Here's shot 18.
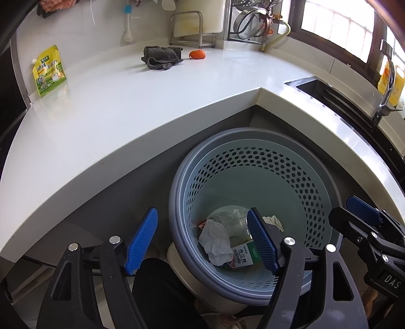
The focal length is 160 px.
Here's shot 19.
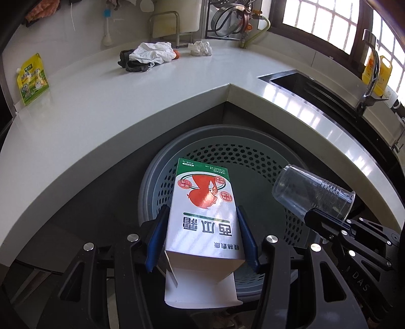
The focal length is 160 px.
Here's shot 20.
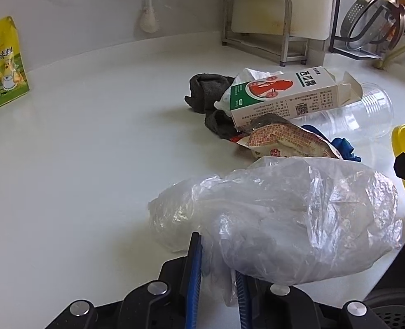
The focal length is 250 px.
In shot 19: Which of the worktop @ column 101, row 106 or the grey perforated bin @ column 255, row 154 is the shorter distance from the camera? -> the worktop
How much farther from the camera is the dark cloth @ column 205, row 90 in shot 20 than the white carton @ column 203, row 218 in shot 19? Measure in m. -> 0.167 m
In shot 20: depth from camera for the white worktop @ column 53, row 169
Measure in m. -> 0.221 m
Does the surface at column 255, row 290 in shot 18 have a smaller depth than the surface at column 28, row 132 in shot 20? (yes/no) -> yes
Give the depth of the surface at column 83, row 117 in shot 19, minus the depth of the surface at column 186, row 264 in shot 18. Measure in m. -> 0.021 m
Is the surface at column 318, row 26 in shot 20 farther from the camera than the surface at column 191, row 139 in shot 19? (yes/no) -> yes
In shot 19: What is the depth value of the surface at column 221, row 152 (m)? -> 0.300 m
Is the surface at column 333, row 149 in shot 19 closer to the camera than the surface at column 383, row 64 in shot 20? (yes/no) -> yes
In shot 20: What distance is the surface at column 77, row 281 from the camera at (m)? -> 0.134 m
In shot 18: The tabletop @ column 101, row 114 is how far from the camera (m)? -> 0.159 m
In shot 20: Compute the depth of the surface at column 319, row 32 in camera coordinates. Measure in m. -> 0.380 m
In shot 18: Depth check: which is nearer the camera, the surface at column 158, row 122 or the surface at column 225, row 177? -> the surface at column 158, row 122
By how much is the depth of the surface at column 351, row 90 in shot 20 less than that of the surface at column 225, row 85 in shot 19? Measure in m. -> 0.036 m
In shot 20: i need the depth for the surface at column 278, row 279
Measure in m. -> 0.076 m
